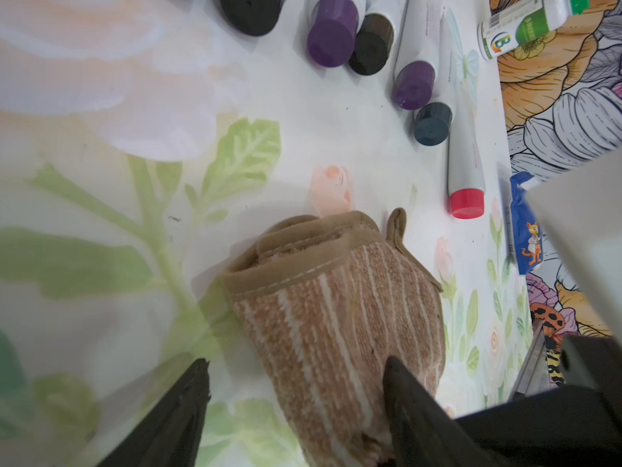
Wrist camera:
<question>So how far away from us is the surface at (549, 312) in this picture?</question>
<answer>about 0.497 m</answer>
<question>So how far away from us is the surface at (178, 205) in this picture?</question>
<answer>about 0.098 m</answer>
<question>So how far away from us is the surface at (545, 74) in this picture?</question>
<answer>about 0.475 m</answer>
<question>So how far away from us is the surface at (12, 403) in this picture?</question>
<answer>about 0.069 m</answer>
<question>So how far away from us is the surface at (39, 388) in this picture?</question>
<answer>about 0.073 m</answer>
